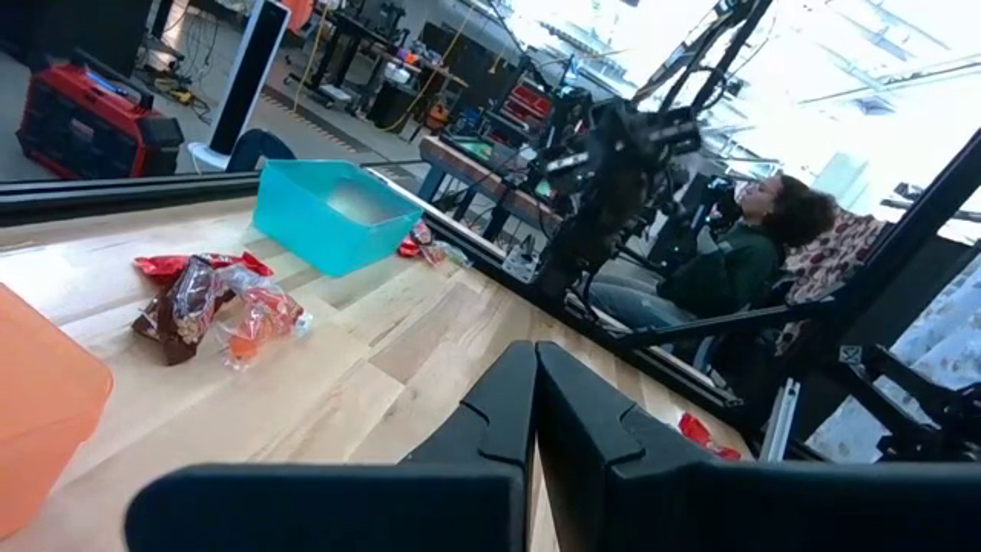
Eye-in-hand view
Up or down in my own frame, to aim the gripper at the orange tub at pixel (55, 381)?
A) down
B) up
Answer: A) down
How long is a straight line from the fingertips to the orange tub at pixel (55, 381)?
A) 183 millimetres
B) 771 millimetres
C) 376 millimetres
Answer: A) 183 millimetres
